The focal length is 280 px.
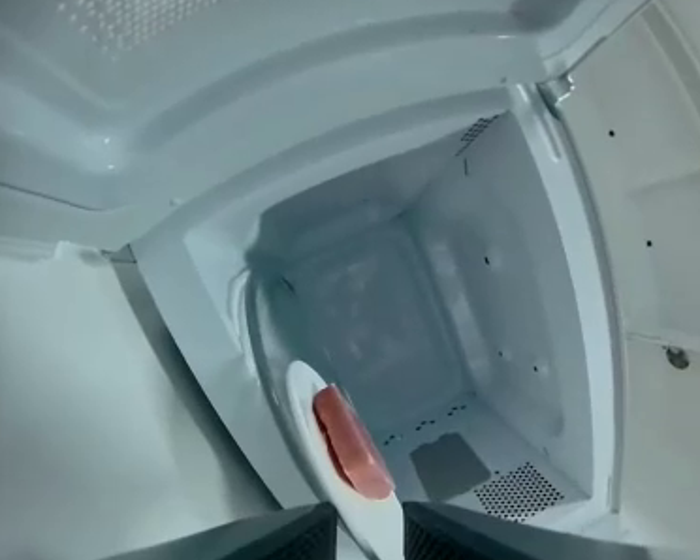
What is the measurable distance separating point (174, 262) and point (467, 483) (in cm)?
29.6

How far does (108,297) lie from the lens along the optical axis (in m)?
0.121

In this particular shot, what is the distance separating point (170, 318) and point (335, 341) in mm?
264

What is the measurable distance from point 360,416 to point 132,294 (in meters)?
0.323

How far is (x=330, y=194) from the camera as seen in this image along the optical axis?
0.242m

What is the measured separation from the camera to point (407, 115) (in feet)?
0.416

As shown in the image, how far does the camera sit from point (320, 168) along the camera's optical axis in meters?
0.142

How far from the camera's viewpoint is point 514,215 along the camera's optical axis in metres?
0.168

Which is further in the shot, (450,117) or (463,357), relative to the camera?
(463,357)

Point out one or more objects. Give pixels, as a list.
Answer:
- white plate (379, 534)

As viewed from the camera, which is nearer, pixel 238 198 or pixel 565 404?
pixel 238 198

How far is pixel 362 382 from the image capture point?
0.371m

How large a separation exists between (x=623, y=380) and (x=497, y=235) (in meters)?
0.140

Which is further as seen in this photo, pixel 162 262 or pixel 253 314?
pixel 253 314

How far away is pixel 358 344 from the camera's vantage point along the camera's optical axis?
37.4 cm

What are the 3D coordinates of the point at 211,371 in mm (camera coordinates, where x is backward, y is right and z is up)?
(-126, -68, -41)

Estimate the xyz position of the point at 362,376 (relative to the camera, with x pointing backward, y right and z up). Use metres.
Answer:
(-0.371, 0.016, -0.132)

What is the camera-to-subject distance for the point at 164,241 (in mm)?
126
